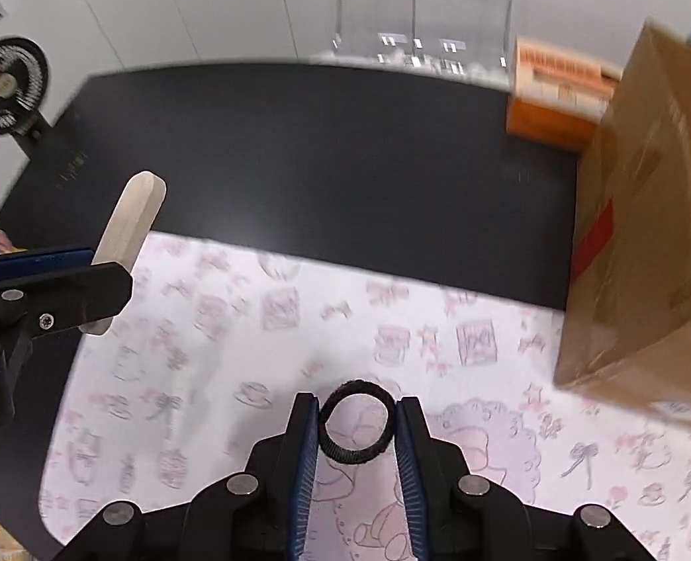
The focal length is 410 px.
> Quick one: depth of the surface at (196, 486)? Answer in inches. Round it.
I'd say 13 inches.
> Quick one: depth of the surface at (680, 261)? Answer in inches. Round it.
I'd say 7 inches.
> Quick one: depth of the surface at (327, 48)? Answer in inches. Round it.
I'd say 50 inches.
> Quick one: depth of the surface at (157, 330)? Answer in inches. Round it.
I'd say 16 inches.
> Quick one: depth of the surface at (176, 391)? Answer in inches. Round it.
I'd say 15 inches.
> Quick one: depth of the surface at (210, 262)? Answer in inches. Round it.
I'd say 17 inches.
